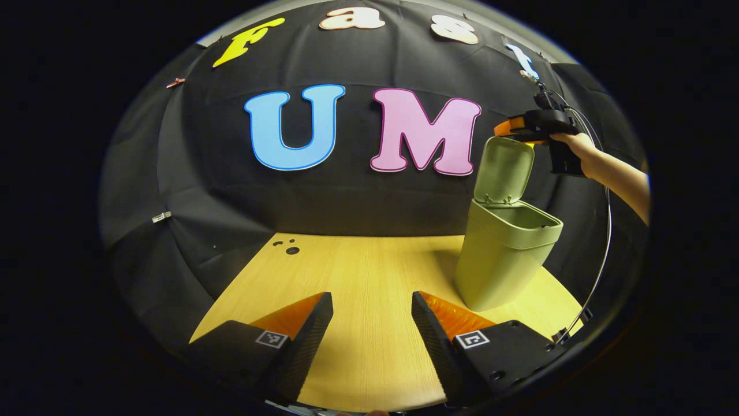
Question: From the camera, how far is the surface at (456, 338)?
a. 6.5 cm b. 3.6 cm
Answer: a. 6.5 cm

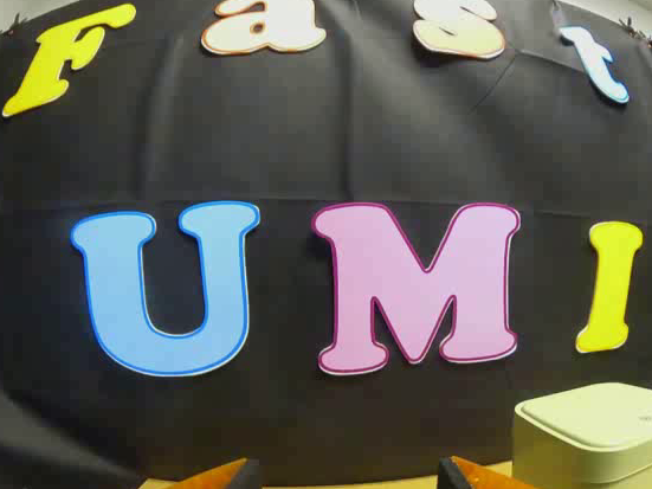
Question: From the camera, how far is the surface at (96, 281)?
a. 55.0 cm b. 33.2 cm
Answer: a. 55.0 cm

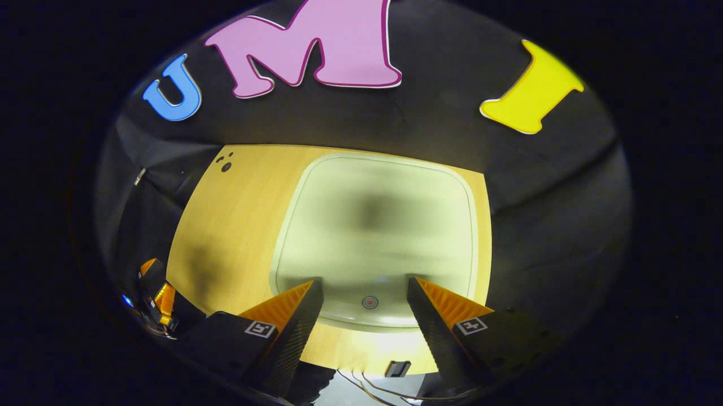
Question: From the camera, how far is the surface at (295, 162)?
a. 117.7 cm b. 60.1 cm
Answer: b. 60.1 cm

